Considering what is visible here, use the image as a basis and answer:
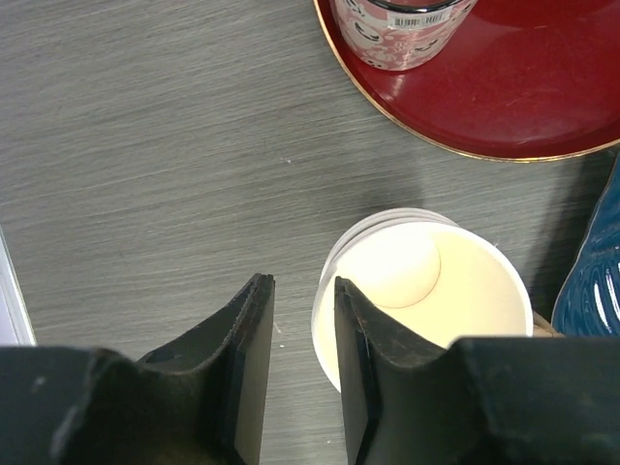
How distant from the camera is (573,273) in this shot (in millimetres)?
268

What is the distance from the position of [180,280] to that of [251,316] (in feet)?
0.855

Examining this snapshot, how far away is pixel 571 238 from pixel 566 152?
0.238 feet

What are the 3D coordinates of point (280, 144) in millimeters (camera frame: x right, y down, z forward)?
(-25, -72, 307)

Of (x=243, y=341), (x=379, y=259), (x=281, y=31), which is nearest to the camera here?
(x=243, y=341)

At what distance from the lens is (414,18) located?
17.6cm

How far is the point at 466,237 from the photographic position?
0.153 metres

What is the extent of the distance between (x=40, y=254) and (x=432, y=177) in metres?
0.358

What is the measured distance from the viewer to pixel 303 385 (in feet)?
1.123

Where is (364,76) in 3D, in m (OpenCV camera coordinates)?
(0.040, -0.117, 0.280)

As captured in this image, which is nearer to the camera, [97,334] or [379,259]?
[379,259]

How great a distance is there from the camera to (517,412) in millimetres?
30

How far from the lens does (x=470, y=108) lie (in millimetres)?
281

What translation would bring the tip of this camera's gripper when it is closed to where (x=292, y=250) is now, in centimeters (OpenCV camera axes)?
(-1.3, -0.5, 17.2)

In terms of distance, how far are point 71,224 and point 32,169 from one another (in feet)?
0.194

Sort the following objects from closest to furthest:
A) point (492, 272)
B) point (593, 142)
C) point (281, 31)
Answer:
point (492, 272) → point (593, 142) → point (281, 31)

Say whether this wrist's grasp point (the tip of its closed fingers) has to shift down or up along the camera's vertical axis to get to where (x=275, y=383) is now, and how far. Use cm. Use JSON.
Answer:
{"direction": "down", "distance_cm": 11.7}

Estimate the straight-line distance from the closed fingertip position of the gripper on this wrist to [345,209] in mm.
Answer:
168

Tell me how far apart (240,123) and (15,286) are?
27.3 centimetres

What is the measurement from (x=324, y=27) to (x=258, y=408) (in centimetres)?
24.8

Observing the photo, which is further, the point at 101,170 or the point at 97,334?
the point at 97,334

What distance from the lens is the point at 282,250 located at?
1.058 feet

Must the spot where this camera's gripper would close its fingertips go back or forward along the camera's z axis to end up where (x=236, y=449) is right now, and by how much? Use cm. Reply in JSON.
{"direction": "back", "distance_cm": 7.3}

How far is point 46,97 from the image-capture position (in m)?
0.324

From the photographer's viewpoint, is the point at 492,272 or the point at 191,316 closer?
the point at 492,272

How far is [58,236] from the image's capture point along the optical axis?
13.63 inches

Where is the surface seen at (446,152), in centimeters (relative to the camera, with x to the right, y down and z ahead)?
(10.4, -6.3, 29.2)
